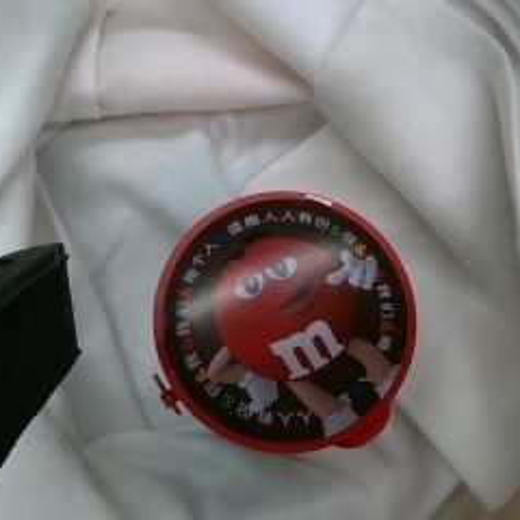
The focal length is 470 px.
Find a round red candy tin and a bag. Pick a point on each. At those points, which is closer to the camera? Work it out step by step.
Round red candy tin: pixel (284, 302), depth ≈ 11.3 cm
Bag: pixel (40, 122), depth ≈ 16.5 cm
Compare the depths: 11.3 < 16.5
Closer: round red candy tin
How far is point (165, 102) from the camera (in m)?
0.193
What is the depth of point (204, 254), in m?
0.118
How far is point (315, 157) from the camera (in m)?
0.202
